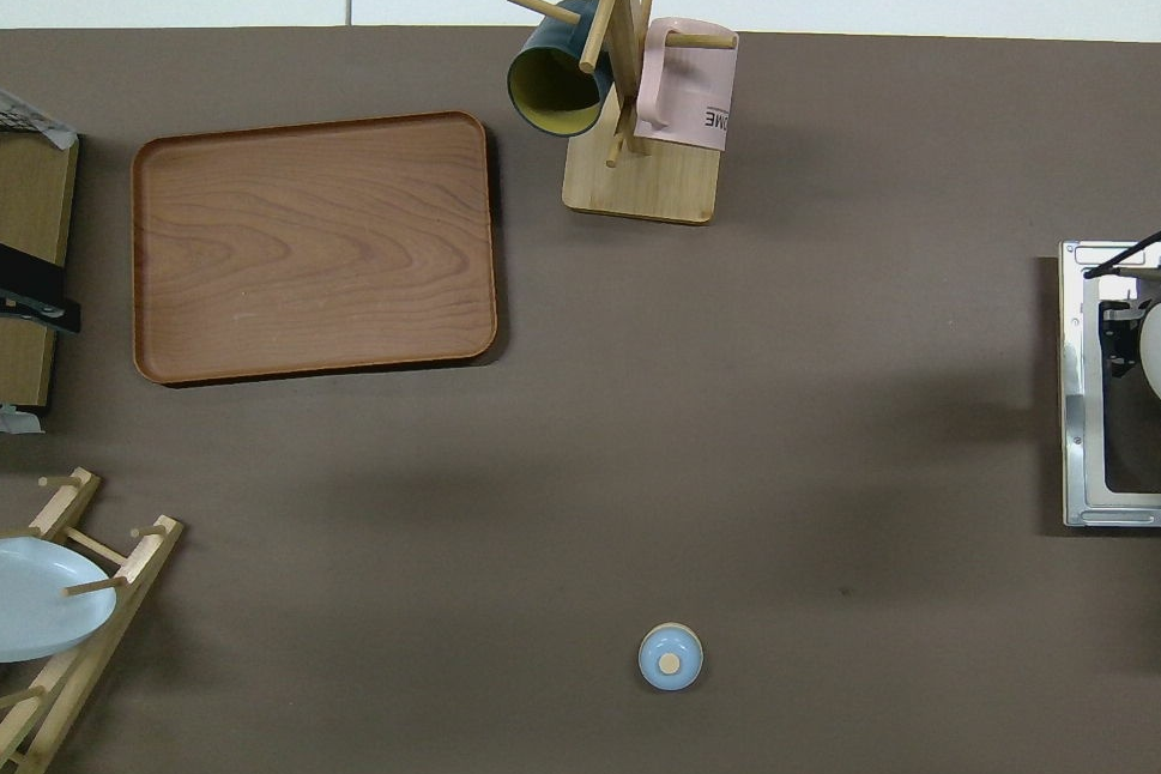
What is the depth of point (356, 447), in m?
0.84
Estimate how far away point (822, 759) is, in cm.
81.9
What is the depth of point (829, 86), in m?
0.88
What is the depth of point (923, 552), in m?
0.84
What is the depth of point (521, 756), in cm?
81.7
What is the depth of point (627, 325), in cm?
85.8
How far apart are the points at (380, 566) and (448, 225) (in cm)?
35.8
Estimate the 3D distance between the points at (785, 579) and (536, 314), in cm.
37.8
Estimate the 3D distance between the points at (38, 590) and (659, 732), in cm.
59.9
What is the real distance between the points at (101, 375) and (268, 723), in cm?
39.8
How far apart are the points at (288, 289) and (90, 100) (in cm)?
31.3
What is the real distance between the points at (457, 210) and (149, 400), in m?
0.37
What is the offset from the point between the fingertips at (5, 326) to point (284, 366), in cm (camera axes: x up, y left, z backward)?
-1.0, -2.7, -30.8
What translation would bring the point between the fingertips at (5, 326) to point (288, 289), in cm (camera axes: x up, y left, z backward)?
7.0, -2.8, -31.3
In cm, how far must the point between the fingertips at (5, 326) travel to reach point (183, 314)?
32.7
